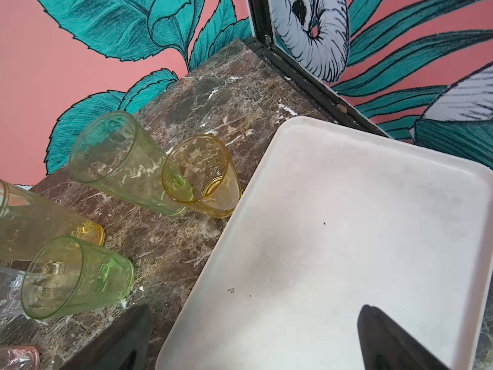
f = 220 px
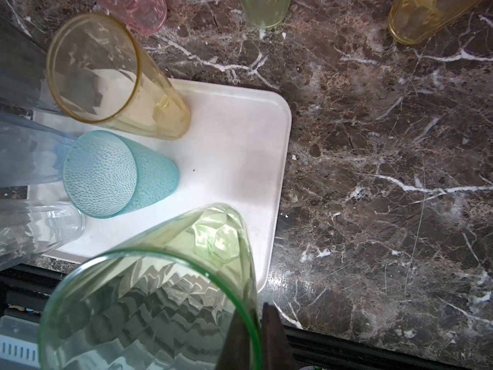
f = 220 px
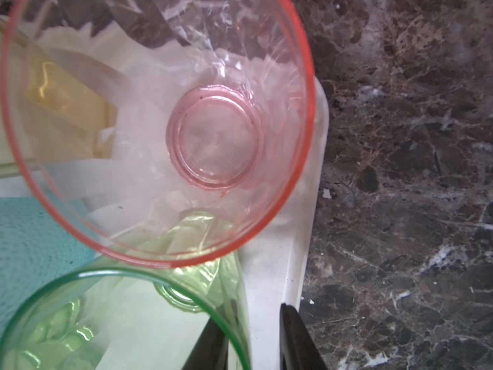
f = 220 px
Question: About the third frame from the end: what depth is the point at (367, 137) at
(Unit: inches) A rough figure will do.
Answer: approximately 11 inches

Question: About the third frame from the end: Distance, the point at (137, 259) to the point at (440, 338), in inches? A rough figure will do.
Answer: approximately 15 inches

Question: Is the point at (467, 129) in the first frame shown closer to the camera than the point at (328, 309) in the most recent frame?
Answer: no

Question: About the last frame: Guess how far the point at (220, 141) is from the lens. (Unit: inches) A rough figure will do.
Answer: approximately 6 inches

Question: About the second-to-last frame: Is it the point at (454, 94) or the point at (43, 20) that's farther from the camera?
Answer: the point at (43, 20)

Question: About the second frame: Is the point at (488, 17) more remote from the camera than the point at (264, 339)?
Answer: yes

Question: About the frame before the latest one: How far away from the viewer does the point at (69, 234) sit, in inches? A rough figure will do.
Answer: approximately 12 inches

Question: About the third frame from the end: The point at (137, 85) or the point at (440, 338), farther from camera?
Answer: the point at (137, 85)

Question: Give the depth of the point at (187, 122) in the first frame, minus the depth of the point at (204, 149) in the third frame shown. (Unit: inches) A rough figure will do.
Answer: 10 inches

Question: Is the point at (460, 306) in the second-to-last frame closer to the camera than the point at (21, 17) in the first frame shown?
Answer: yes

